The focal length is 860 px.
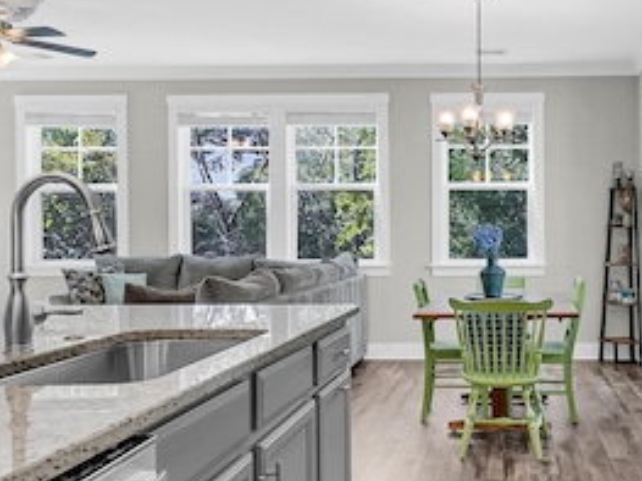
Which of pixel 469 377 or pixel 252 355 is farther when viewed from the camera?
pixel 469 377

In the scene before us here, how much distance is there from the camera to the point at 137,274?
7.64m

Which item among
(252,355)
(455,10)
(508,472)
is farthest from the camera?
(455,10)

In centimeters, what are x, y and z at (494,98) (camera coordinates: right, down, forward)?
(158, -129, 770)

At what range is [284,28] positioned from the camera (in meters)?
6.64

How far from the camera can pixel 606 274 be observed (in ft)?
23.9

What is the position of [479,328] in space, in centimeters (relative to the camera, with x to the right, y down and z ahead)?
(79, 44, 419)

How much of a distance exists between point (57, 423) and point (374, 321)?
676 cm

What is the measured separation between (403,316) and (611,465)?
4016mm

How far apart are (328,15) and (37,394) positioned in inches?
203

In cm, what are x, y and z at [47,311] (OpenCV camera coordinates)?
(-76, 21, 265)

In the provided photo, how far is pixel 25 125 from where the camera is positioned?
870 cm

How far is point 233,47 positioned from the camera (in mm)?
7405

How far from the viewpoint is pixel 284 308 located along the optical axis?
9.39 ft

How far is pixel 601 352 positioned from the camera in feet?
23.3

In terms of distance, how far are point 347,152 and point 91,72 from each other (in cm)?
244

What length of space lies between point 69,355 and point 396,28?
490 centimetres

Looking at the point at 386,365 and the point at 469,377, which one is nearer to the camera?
the point at 469,377

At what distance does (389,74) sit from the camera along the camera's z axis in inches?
311

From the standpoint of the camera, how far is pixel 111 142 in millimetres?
8603

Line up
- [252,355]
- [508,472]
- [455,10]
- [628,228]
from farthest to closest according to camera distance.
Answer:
[628,228]
[455,10]
[508,472]
[252,355]

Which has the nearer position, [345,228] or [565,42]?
[565,42]

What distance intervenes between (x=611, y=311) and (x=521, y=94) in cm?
214
